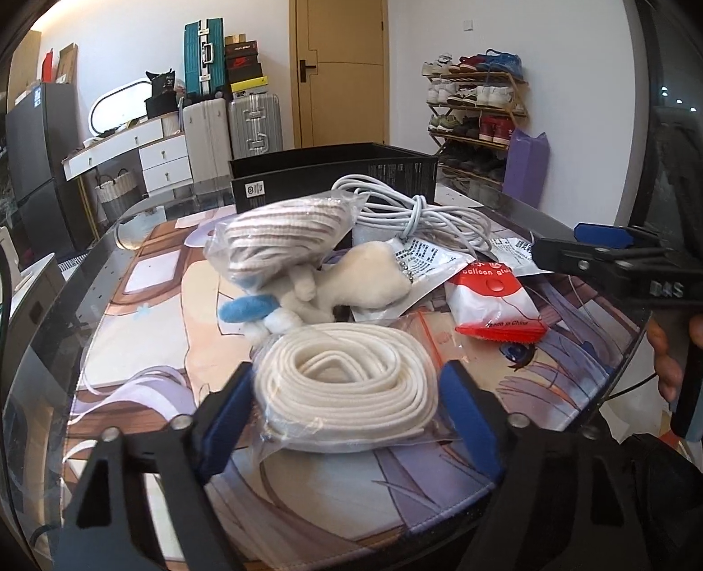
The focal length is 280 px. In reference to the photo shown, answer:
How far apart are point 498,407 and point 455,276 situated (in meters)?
0.09

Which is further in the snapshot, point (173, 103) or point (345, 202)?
point (173, 103)

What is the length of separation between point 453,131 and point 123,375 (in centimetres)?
182.6

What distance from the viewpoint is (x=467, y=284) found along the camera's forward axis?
0.460ft

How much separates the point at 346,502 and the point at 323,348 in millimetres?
61

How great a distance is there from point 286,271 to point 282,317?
0.067ft

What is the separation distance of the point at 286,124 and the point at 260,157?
88.00 inches

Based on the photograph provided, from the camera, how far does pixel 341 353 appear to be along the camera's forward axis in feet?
0.35

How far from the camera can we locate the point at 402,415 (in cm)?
8.9

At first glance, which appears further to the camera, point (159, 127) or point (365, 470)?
point (159, 127)

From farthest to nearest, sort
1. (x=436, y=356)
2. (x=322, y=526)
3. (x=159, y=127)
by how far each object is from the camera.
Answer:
(x=159, y=127), (x=436, y=356), (x=322, y=526)

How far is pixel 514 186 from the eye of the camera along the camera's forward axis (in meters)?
1.18

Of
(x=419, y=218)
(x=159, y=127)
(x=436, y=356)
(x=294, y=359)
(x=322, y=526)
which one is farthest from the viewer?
(x=159, y=127)

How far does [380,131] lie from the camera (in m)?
2.35

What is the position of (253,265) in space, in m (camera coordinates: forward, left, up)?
(0.103, 0.038, 0.008)

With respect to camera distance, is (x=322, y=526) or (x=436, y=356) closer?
(x=322, y=526)

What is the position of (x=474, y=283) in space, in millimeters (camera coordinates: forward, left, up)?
(139, -66, 2)

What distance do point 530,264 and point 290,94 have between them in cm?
243.1

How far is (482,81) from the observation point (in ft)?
3.68

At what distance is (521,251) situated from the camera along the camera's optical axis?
205 mm

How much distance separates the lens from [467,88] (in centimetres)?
120.5

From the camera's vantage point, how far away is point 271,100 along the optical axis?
142.8 centimetres

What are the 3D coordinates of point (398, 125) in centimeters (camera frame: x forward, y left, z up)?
(222.4, -42.8, 147.0)
